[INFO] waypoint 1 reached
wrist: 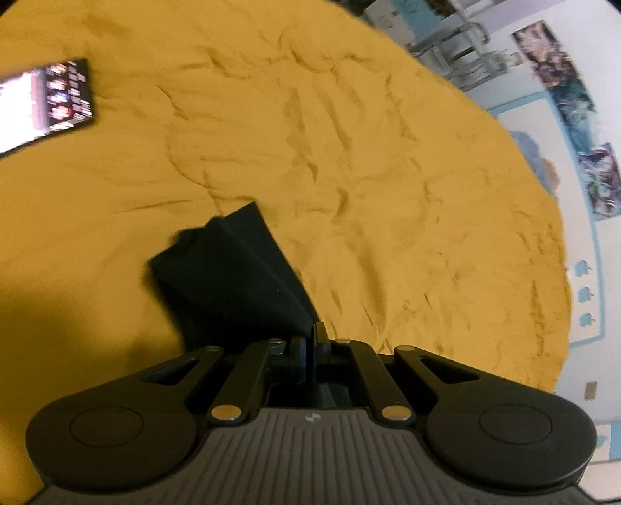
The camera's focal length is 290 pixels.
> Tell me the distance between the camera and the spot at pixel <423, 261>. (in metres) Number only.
0.412
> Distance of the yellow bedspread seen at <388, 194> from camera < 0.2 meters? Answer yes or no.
No.
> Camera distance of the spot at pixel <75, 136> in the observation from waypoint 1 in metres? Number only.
0.158
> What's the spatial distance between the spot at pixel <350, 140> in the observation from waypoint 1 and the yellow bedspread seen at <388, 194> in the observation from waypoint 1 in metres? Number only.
0.089
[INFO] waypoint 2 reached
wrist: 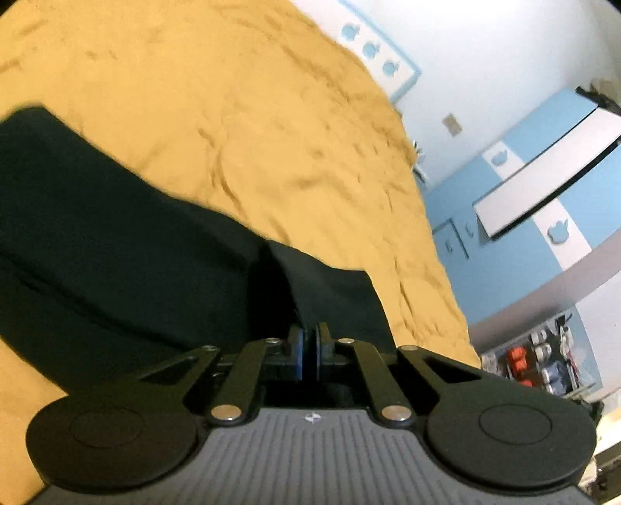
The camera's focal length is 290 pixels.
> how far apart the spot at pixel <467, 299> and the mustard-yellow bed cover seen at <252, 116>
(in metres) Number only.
1.562
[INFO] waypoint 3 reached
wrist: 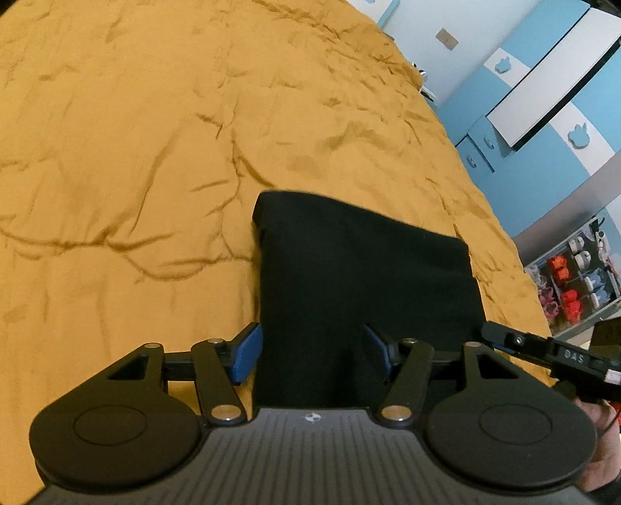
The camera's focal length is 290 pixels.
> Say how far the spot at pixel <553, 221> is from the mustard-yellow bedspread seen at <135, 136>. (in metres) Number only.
1.804
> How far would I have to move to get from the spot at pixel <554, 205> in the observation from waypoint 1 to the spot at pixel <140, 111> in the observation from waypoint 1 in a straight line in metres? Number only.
1.584
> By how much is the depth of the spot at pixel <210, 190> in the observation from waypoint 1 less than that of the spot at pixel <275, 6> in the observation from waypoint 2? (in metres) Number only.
0.743
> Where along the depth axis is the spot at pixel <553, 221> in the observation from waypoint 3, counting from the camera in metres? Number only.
1.200
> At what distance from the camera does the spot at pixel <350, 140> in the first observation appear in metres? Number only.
0.352
